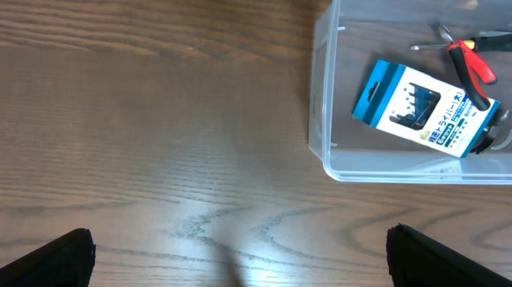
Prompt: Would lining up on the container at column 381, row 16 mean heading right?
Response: yes

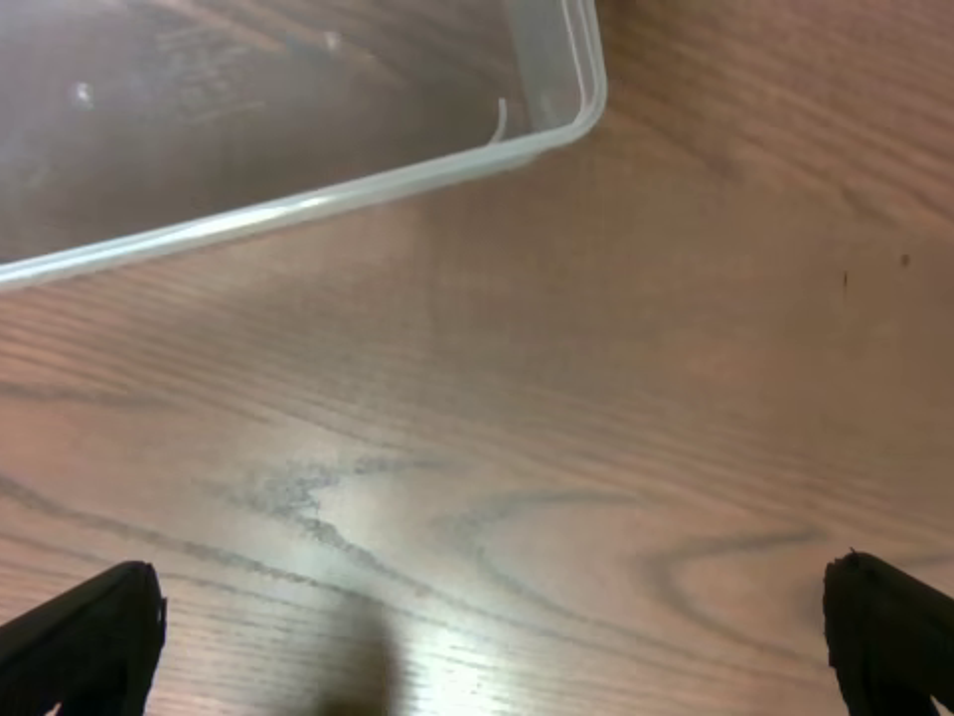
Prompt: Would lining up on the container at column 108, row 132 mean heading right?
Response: no

